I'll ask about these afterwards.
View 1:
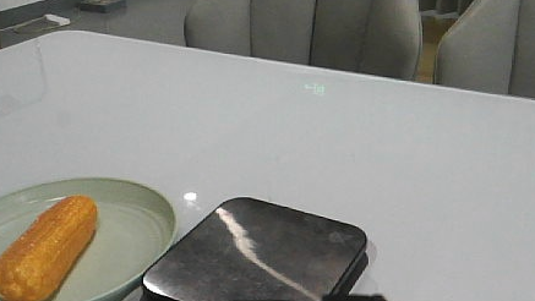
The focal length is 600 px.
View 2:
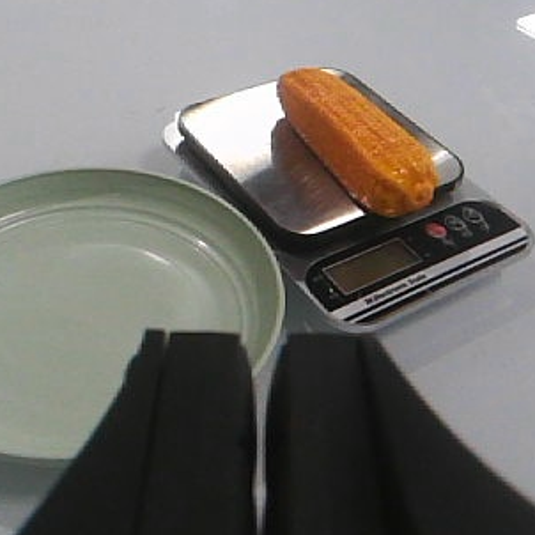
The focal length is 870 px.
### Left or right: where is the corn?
right

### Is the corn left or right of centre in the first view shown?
left

